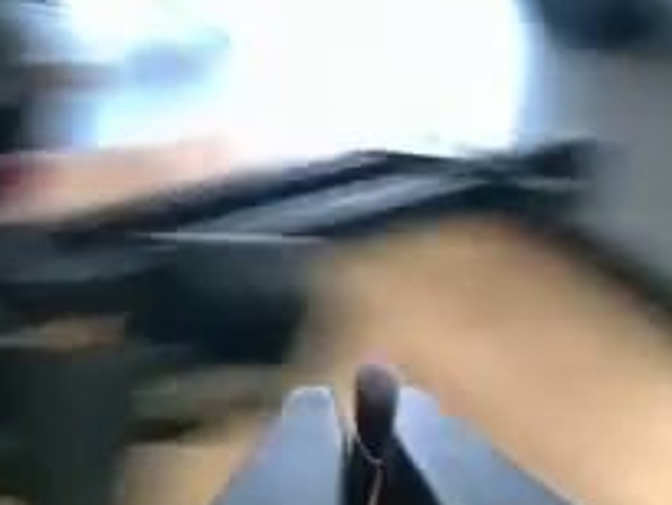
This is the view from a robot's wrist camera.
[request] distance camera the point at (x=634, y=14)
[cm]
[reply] approximately 341.1cm
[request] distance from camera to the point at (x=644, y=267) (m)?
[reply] approximately 0.552m
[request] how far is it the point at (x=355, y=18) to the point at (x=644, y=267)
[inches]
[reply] approximately 126.0in
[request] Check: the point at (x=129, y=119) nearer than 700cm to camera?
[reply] yes
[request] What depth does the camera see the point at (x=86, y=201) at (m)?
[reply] approximately 0.593m
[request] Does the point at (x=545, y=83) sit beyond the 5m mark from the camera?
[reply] no
